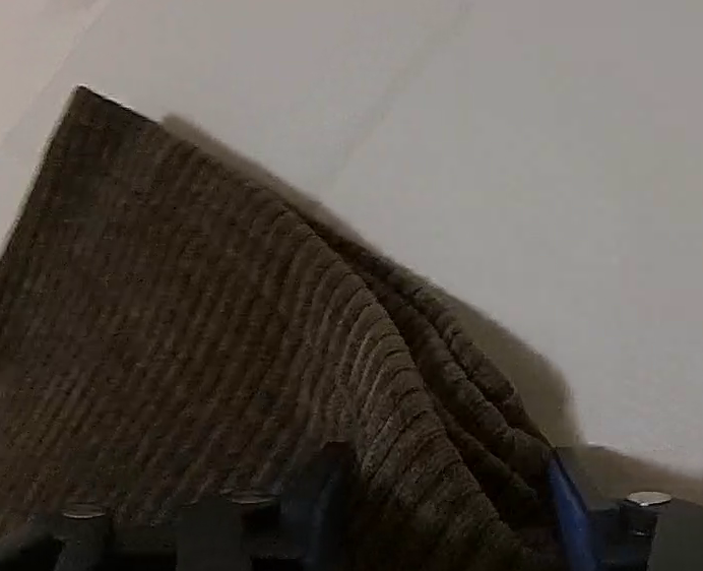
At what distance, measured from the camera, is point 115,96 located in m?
0.31

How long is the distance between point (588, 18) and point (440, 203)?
0.08 meters

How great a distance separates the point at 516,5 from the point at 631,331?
0.384ft

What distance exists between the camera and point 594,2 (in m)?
0.22

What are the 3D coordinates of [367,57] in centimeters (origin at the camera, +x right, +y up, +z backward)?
(0.4, 7.7, -25.1)

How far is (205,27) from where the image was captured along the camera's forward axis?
0.30 meters

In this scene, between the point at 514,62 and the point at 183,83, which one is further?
the point at 183,83

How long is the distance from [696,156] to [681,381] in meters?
0.06

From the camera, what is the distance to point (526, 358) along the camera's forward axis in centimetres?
18.7

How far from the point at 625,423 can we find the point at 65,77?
29.3 centimetres

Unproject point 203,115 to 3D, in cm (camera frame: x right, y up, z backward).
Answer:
(-5.6, 6.3, -27.7)

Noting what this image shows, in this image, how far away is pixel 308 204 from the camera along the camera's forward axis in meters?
0.23

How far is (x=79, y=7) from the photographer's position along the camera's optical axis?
1.177 ft

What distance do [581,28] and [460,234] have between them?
7.6 cm

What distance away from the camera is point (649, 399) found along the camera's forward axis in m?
0.17

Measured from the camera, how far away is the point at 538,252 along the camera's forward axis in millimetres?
196

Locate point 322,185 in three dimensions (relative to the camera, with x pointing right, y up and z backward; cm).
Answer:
(-0.9, 3.1, -23.6)

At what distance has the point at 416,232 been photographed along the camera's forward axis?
0.704 ft

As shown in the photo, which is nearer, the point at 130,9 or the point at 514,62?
the point at 514,62

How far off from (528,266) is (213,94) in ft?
0.48
